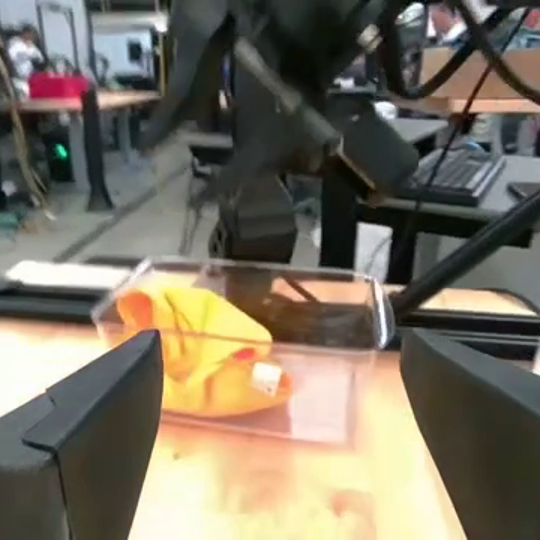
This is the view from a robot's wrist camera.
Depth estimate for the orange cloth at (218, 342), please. Roughly 0.394 m
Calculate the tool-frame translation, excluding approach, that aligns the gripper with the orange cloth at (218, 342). Left by 0.026 m, then down by 0.131 m
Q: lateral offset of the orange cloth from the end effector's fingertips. Left by 0.026 m
